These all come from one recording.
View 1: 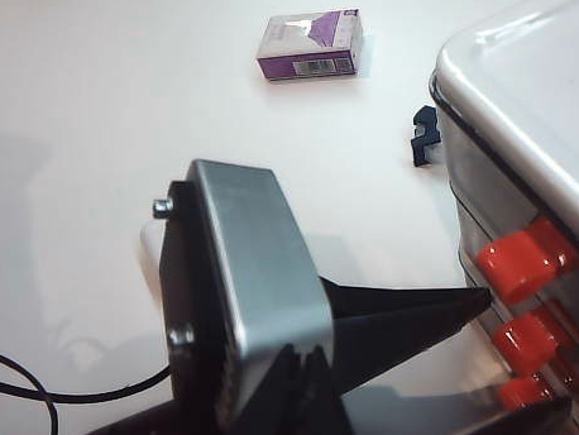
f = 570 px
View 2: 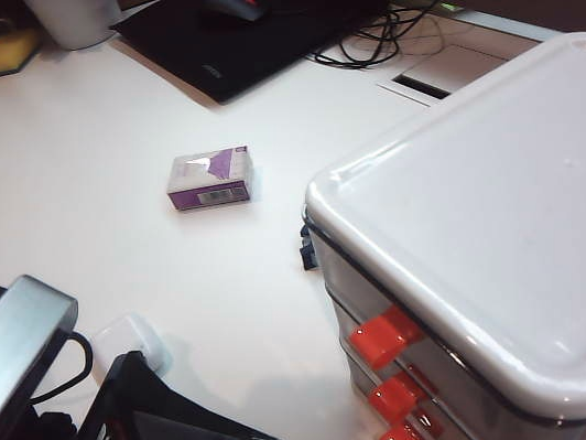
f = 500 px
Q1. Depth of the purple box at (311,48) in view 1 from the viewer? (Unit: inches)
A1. 17.1

